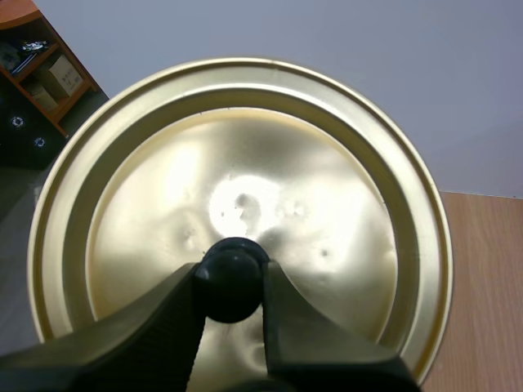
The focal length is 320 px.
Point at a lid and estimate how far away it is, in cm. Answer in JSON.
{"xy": [260, 150], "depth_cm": 16.0}
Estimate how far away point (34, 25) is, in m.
1.822
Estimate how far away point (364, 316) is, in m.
0.149
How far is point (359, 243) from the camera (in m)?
0.154
